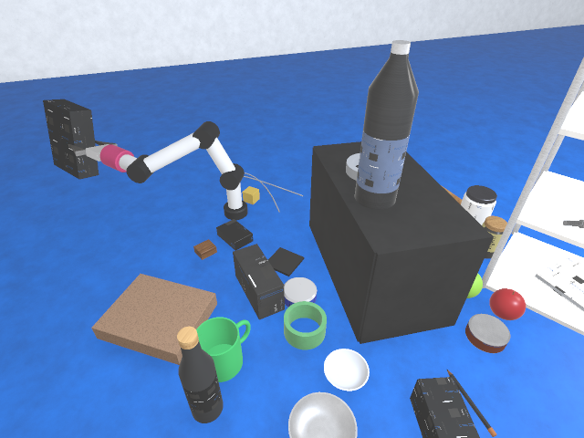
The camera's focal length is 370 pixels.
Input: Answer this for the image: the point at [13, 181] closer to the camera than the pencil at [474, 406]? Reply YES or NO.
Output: NO
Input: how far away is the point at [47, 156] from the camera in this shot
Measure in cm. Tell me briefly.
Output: About 151.0 cm.
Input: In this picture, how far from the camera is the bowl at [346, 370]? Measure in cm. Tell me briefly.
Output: Around 76.0 cm.
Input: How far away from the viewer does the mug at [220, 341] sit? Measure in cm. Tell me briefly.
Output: Looks like 80.1 cm.
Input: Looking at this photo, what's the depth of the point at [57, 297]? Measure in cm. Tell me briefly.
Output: Roughly 91.5 cm.
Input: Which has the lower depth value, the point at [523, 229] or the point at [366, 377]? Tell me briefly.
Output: The closer one is the point at [366, 377].
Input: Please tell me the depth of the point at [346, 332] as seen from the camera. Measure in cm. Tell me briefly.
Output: Its depth is about 83.7 cm.
